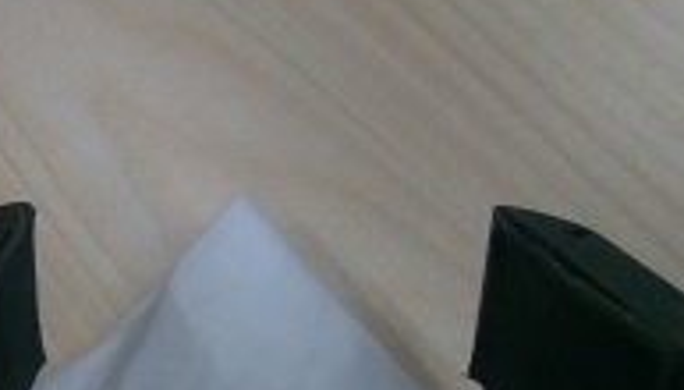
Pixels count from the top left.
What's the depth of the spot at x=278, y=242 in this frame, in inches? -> 5.2 in.
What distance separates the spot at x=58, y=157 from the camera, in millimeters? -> 129 mm.
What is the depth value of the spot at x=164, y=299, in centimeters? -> 12.3 cm.
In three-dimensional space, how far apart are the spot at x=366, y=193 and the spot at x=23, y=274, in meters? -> 0.068 m.
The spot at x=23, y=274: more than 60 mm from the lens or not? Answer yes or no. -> Yes.
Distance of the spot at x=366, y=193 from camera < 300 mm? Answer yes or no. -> Yes.
